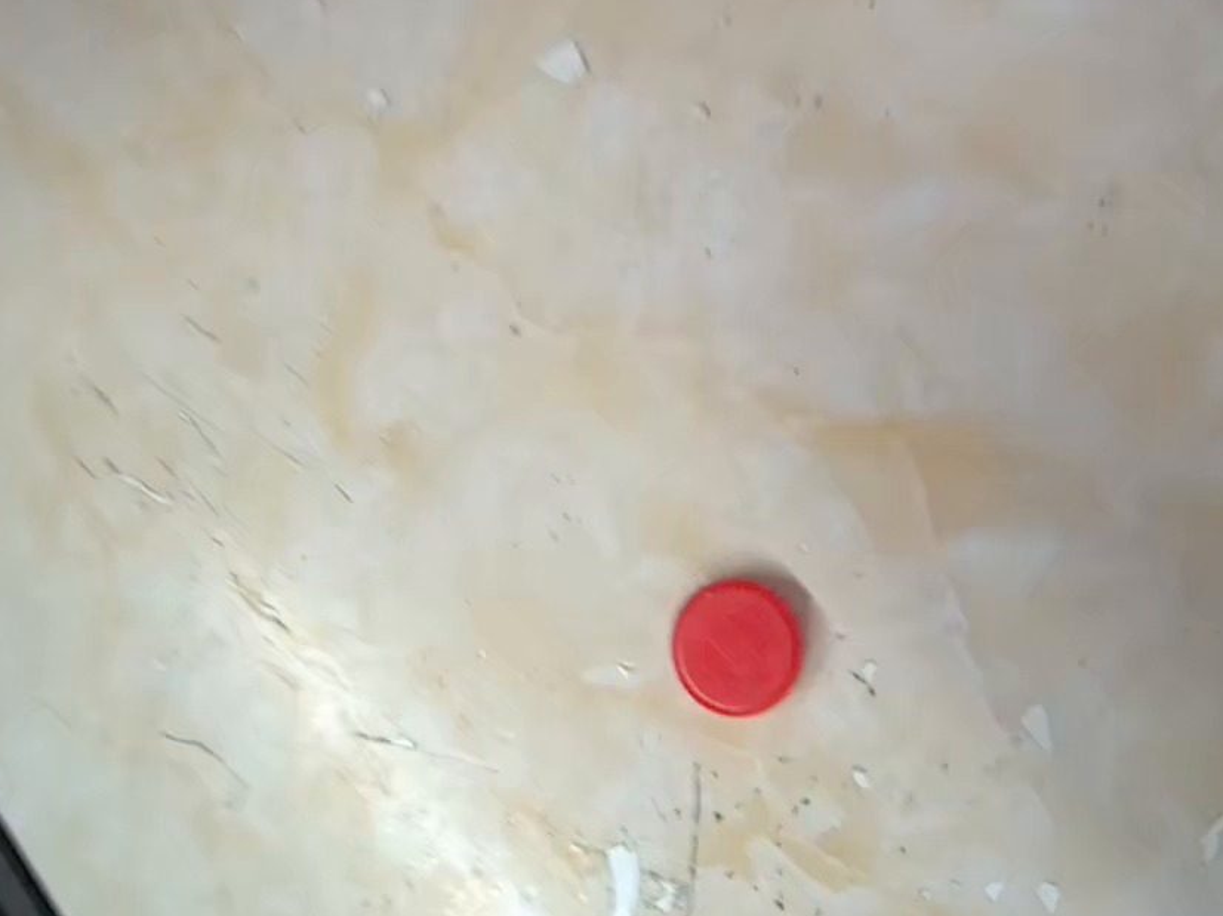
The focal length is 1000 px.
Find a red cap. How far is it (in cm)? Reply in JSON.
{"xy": [735, 634], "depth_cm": 23.2}
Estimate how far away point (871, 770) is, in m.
0.237
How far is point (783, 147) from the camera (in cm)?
25.5
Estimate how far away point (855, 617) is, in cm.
24.1
